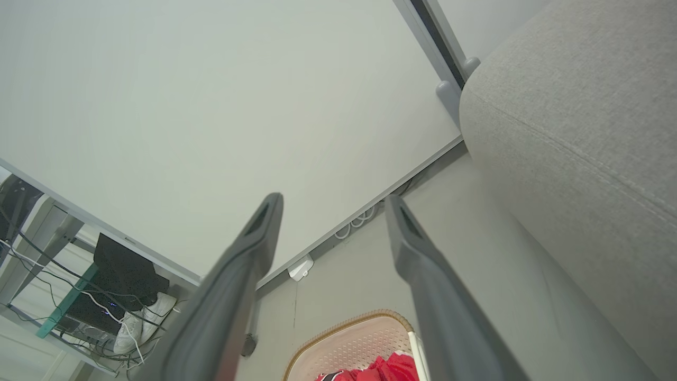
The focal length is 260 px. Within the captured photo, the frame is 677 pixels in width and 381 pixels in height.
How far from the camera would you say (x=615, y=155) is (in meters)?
0.17

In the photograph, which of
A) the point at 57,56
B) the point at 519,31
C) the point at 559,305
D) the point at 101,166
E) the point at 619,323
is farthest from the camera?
the point at 101,166

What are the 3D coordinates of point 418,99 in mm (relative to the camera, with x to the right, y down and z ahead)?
(205, -223, 647)

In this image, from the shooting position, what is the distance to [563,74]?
0.24 m

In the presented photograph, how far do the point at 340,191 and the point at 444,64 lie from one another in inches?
16.58

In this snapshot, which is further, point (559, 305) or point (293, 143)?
point (293, 143)

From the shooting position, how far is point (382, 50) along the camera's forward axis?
1.895 feet

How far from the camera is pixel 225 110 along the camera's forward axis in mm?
608

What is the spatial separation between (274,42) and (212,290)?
1.957ft

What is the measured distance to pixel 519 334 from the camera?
41.7cm

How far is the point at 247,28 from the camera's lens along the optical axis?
528 mm

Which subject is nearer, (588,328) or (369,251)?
(588,328)

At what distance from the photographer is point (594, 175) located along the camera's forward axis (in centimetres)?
18.8

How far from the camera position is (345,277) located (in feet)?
2.55

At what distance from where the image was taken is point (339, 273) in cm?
80.5

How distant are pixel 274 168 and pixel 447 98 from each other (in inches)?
18.99

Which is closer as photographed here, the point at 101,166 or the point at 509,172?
the point at 509,172

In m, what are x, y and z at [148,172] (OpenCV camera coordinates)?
(-0.494, -0.039, 0.667)

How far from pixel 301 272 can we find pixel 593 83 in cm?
87.2

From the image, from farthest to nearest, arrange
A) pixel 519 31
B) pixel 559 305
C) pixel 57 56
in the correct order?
pixel 57 56 → pixel 559 305 → pixel 519 31

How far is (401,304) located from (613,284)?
452 millimetres

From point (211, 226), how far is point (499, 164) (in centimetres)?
75.4

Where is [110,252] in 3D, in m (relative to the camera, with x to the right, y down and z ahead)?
(-1.272, 0.363, 1.407)
